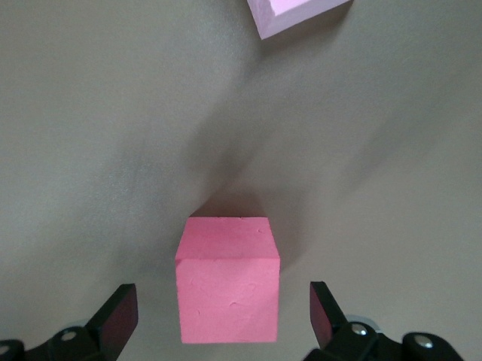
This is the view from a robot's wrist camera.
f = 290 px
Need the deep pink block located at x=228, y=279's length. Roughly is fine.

0.08 m.

